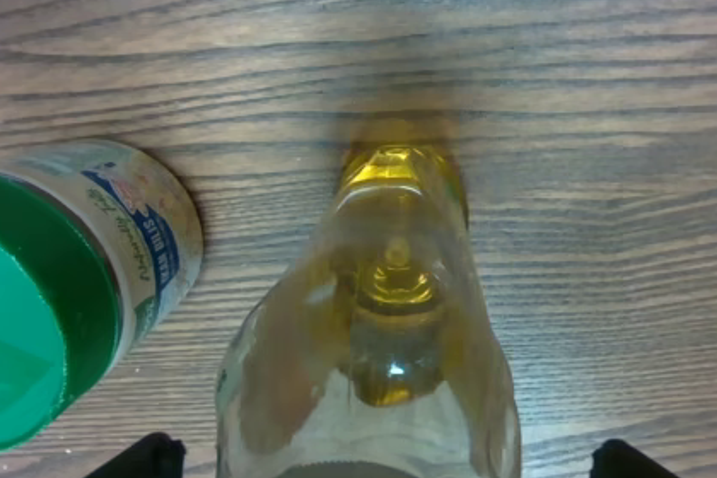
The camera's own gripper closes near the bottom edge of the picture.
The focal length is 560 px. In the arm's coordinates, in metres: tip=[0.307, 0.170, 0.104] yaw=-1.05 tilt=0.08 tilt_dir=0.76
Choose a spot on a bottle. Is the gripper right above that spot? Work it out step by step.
Bottle: pixel (373, 444)
Spot straight below the gripper: (407, 251)
Error right in the image ≈ -0.002 m
Error up in the image ≈ 0.022 m (measured parallel to the ground, though from here the point appears below the landing spot)
Image right, in the arm's axes = (cos(yaw), sin(yaw)) = (cos(-1.05), sin(-1.05)) = (0.498, -0.867)
Image up, in the arm's axes = (-sin(yaw), cos(yaw)) = (0.867, 0.498)
Move = error right · image right + error up · image up = -0.002 · (0.498, -0.867) + 0.022 · (0.867, 0.498) = (0.018, 0.013) m
Goal = tip + move = (0.307, 0.170) + (0.018, 0.013) = (0.325, 0.183) m
Length of the move = √(0.018² + 0.013²) = 0.022 m
Lined up (within 0.02 m)? 0.022 ≥ 0.02, so no
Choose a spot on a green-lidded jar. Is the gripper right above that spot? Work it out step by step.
Green-lidded jar: pixel (31, 255)
Spot straight below the gripper: (407, 251)
Error right in the image ≈ -0.084 m
Error up in the image ≈ 0.024 m
Image right, in the arm's axes = (cos(yaw), sin(yaw)) = (cos(-1.05), sin(-1.05)) = (0.498, -0.867)
Image up, in the arm's axes = (-sin(yaw), cos(yaw)) = (0.867, 0.498)
Move = error right · image right + error up · image up = -0.084 · (0.498, -0.867) + 0.024 · (0.867, 0.498) = (-0.021, 0.085) m
Goal = tip + move = (0.307, 0.170) + (-0.021, 0.085) = (0.286, 0.255) m
Length of the move = √((-0.021)² + 0.085²) = 0.088 m
Lined up (within 0.02 m)? 0.088 ≥ 0.02, so no
